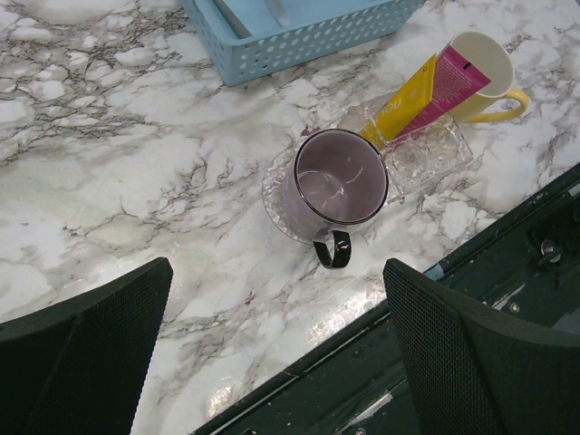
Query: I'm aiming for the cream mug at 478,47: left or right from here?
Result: right
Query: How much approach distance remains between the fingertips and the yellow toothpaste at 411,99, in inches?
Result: approx. 7.4in
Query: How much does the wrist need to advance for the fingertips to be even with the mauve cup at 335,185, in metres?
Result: approx. 0.201m
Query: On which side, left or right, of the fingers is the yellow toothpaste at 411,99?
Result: right
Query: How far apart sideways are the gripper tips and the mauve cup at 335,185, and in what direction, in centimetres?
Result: right 5.4cm
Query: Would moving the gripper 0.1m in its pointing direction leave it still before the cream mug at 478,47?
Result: yes
